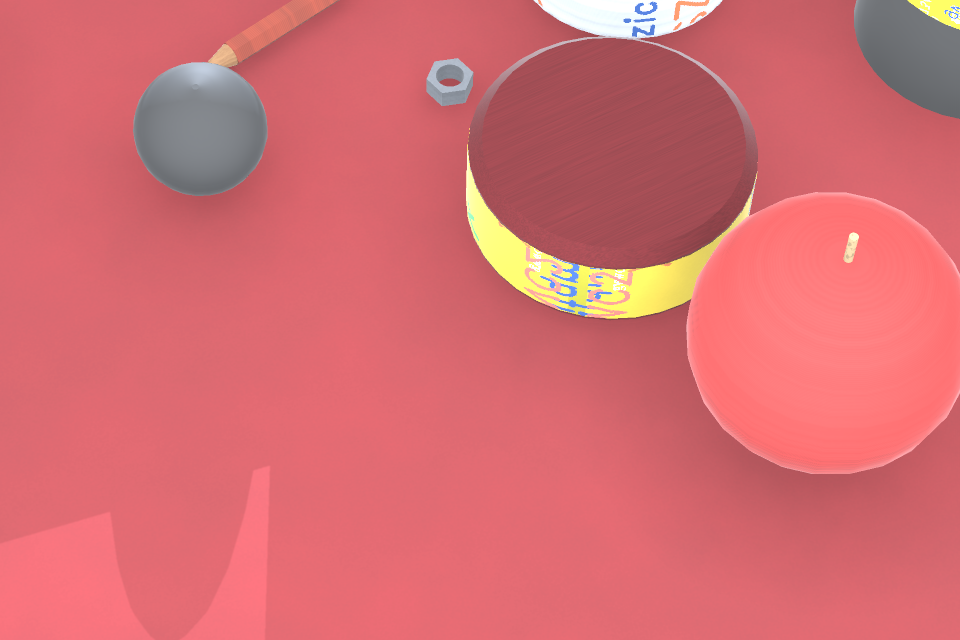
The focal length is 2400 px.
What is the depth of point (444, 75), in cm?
75.3
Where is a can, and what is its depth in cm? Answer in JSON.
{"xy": [607, 175], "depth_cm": 69.1}
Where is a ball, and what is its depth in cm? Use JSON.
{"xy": [200, 128], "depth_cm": 69.7}
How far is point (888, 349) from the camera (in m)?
0.625
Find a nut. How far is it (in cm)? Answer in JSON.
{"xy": [447, 72], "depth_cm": 75.2}
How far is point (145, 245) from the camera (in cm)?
71.7
